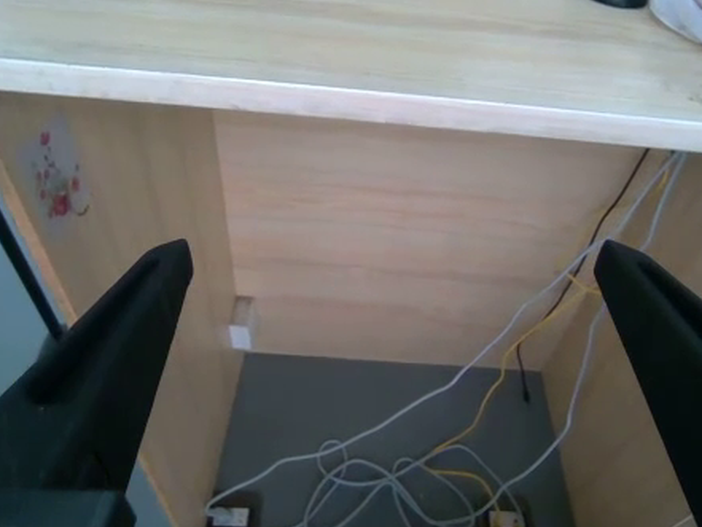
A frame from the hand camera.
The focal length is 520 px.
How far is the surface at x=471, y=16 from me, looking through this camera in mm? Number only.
382

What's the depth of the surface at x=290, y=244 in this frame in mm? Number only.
1047

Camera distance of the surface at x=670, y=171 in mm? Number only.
855

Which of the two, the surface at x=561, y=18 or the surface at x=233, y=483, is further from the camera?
surface at x=233, y=483

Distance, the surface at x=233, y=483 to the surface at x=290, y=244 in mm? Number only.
507

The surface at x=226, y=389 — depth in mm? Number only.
1120

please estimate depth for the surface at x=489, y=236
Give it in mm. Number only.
1017

